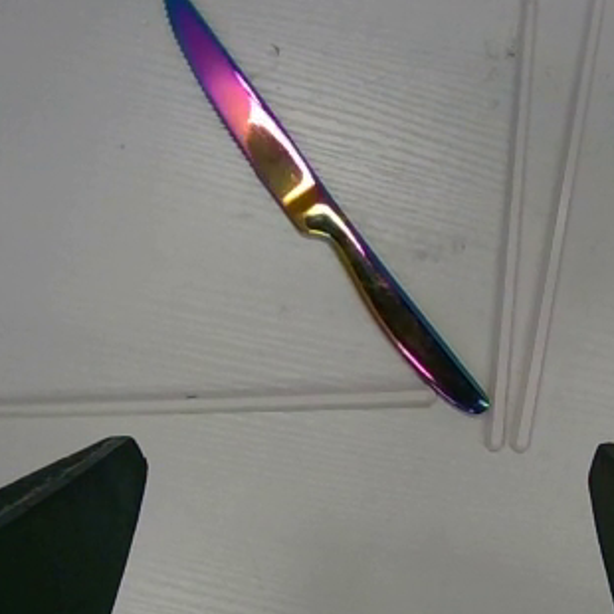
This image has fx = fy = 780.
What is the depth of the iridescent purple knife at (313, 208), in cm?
31.3
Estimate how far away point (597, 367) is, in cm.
31.8
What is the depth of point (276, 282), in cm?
31.2
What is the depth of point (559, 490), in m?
0.319
